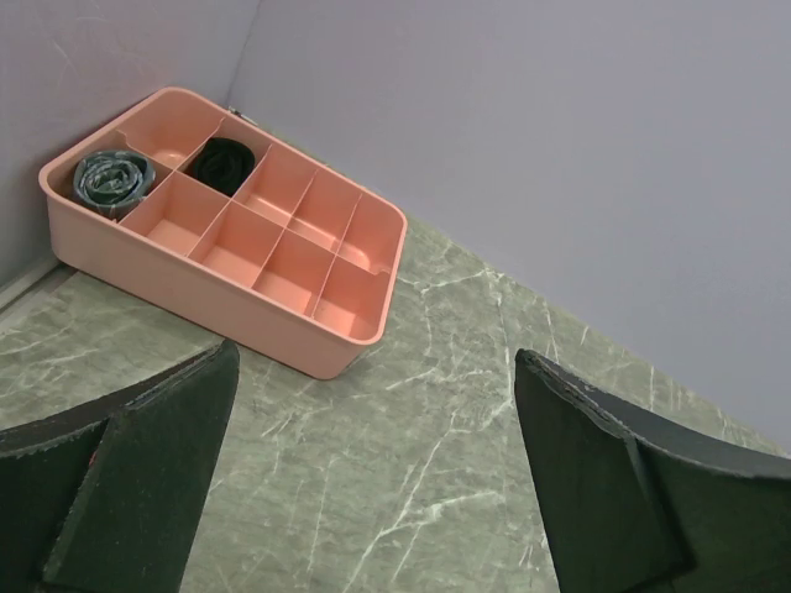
[request] How broad is the tray?
[reply] around 12.1 inches
[request] What's the camera's distance to the tray?
[reply] around 17.3 inches
